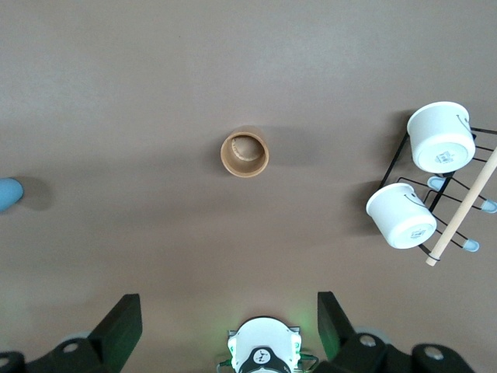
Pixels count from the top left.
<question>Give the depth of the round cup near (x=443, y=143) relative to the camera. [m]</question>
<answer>It's roughly 0.462 m from the lens.</answer>
